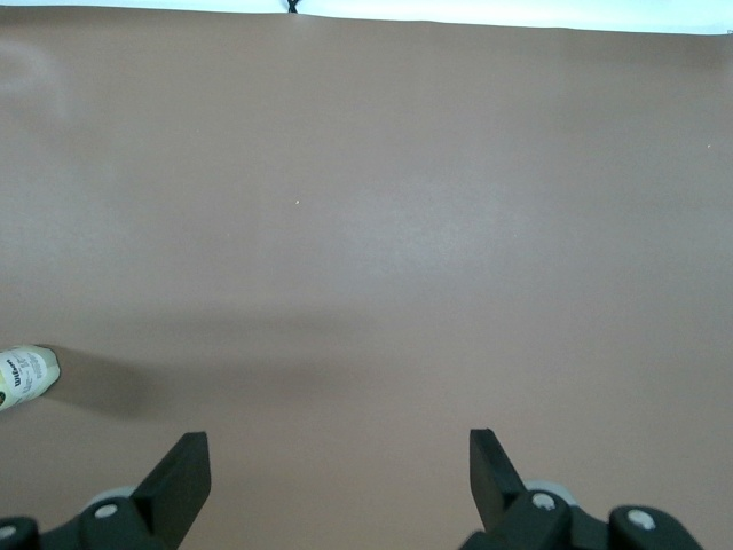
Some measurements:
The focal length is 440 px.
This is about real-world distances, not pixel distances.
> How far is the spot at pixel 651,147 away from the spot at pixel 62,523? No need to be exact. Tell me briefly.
My estimate is 100cm.
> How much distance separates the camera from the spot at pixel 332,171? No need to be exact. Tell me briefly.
Estimated at 62cm.
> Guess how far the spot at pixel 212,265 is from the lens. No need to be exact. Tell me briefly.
It's roughly 62cm from the lens.
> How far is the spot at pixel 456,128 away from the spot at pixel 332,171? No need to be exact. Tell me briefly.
I get 18cm.
